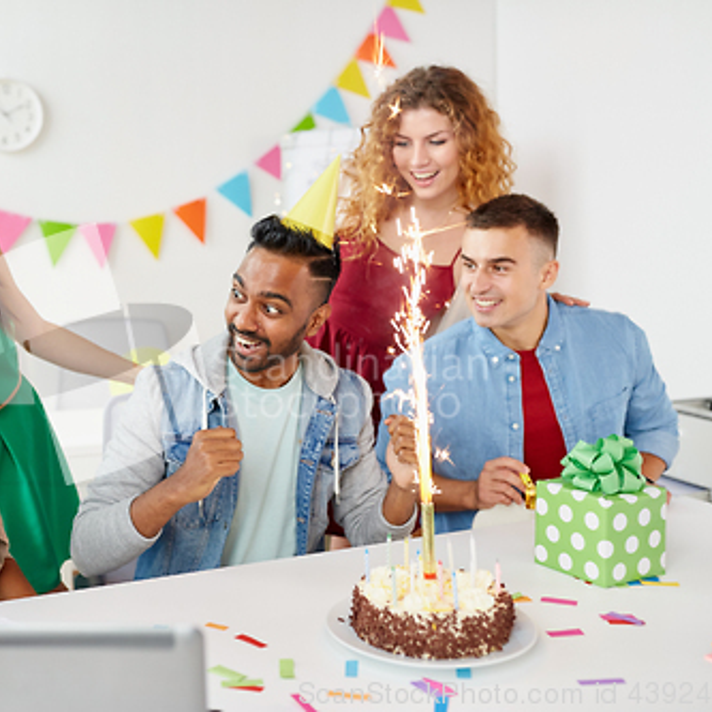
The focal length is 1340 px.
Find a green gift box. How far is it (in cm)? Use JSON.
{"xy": [601, 516], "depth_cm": 193.5}
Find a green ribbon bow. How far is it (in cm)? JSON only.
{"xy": [604, 467], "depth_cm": 194.6}
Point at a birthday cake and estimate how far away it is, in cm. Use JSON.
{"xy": [432, 614], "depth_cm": 170.2}
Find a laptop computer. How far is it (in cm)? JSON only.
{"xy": [7, 666], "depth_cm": 134.0}
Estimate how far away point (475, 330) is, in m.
2.587
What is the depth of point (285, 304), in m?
2.306
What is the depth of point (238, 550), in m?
2.360
